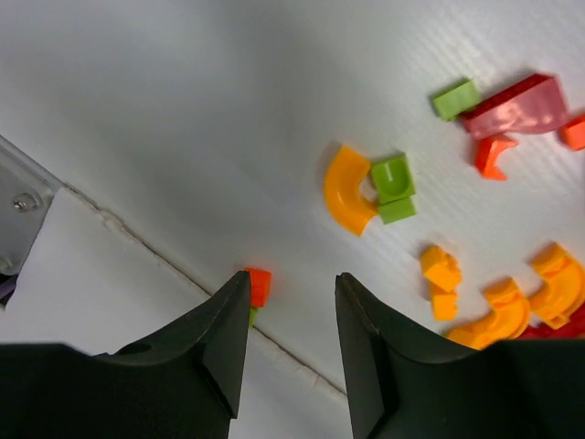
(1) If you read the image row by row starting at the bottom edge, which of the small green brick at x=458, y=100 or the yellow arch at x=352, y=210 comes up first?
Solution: The yellow arch.
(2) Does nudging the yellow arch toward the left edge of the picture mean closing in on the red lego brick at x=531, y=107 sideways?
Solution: No.
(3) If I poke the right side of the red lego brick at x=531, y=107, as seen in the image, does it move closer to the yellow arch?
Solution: Yes.
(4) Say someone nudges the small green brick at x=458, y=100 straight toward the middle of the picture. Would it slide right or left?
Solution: Left.
